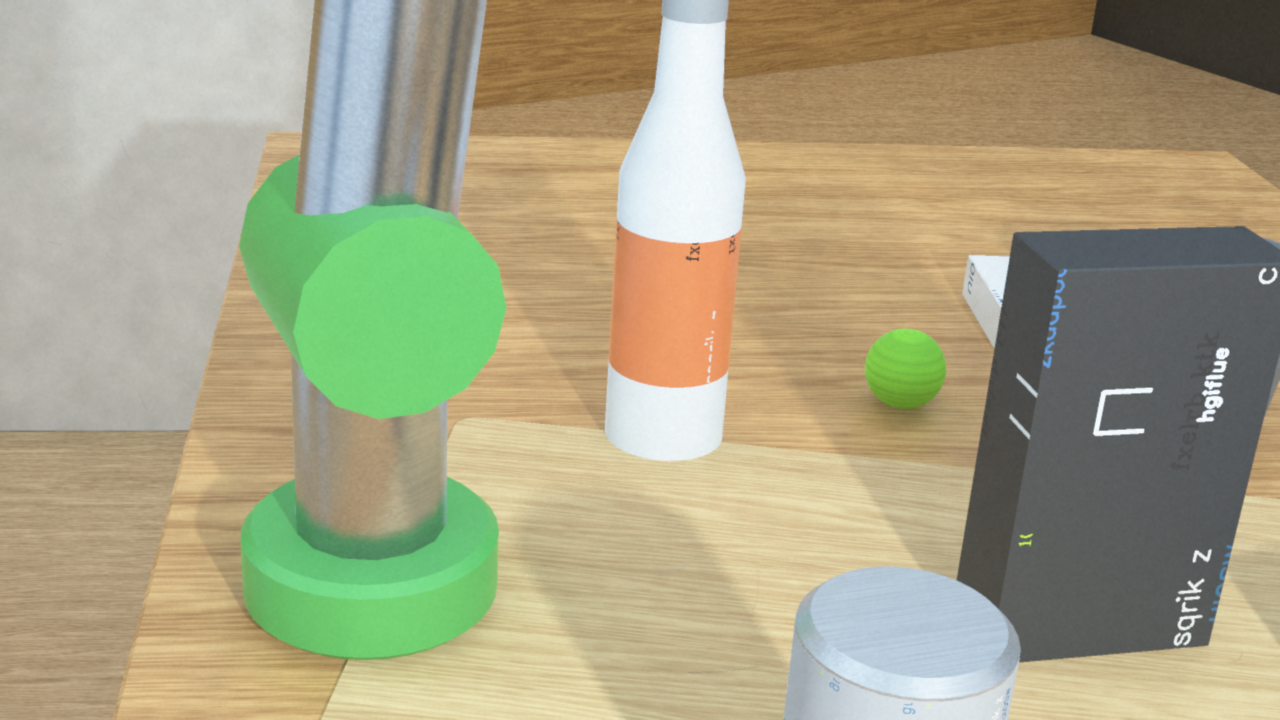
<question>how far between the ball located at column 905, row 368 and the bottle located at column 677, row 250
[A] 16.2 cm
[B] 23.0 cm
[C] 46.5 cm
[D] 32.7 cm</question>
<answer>A</answer>
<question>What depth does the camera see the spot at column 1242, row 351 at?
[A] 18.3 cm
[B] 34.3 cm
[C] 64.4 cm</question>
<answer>C</answer>
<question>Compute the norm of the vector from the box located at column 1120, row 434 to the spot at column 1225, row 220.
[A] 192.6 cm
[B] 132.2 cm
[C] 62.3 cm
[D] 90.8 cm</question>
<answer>C</answer>
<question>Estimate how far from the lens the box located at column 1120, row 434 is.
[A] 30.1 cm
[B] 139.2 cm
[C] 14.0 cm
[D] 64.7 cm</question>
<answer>D</answer>
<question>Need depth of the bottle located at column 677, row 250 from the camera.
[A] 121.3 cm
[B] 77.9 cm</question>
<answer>B</answer>
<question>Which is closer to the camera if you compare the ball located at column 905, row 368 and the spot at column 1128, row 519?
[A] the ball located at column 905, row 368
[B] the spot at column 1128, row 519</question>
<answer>B</answer>
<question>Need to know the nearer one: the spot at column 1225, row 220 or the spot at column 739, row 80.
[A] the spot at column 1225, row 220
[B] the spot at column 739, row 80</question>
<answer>A</answer>
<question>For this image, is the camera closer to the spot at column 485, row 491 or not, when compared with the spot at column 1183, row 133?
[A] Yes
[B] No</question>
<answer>A</answer>
